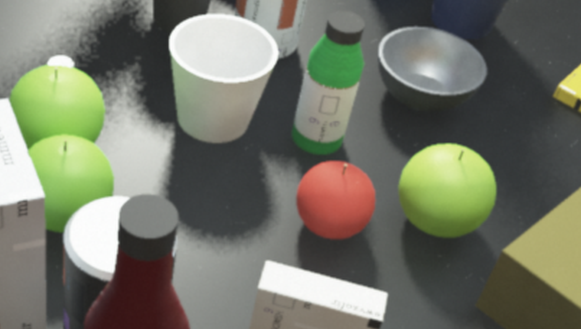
Question: Which is farther away in this picture, the surface at (329, 23) or the surface at (97, 209)?
Answer: surface at (329, 23)

Question: Estimate how far from the lens the bottle near (330, 85) is. [meters] Number only.
Answer: 0.840

Question: How much distance lies between the bottle near (330, 85) and the surface at (453, 246), point to point? [meters] Number only.
Answer: 0.166

